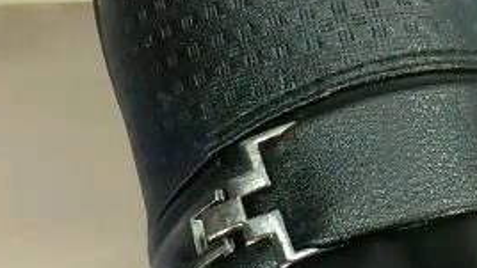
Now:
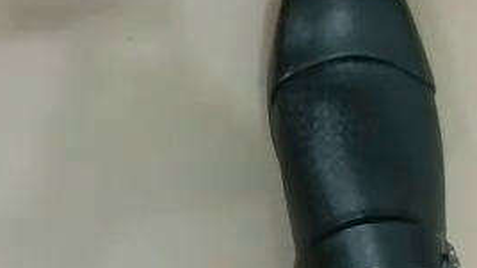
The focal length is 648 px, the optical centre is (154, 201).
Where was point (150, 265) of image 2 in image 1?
out of view
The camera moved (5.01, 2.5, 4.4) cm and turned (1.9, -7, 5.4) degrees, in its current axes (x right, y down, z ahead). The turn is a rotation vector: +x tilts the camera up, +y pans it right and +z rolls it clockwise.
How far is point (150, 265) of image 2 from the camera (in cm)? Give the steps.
Match in image 1: out of view, so can't triangulate
Depth: about 36.1 cm
